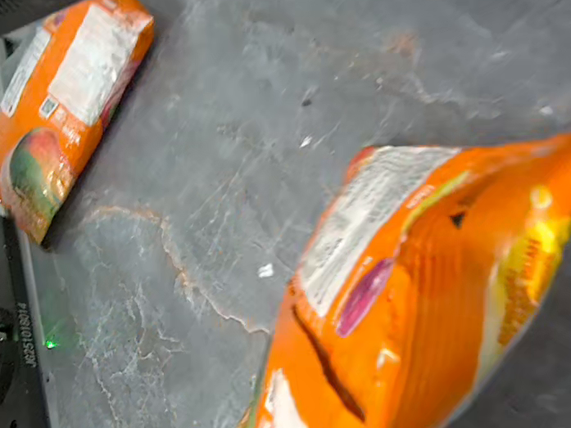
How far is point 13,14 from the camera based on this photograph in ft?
0.544

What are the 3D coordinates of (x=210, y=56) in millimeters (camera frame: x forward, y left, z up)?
(328, 42, 84)

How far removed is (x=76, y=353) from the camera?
31.9cm

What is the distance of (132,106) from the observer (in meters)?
0.362

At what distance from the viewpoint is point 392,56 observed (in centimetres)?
24.6

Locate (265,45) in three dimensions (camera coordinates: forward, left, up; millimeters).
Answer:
(301, 9, 84)

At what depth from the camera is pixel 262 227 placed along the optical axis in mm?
262

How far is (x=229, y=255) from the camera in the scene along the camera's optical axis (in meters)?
0.269

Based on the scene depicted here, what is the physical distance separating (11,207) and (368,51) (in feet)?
0.888

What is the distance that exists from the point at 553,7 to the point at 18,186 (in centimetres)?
32.8

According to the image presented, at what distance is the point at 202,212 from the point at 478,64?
151mm

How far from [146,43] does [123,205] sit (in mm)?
98

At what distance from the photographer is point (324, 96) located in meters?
0.264

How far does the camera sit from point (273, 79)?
289mm

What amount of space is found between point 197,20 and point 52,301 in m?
0.182

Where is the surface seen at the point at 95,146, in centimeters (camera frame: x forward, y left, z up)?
(36.4, 11.8, 4.0)

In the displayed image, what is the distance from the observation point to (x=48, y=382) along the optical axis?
327 mm

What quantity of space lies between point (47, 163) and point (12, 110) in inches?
2.45
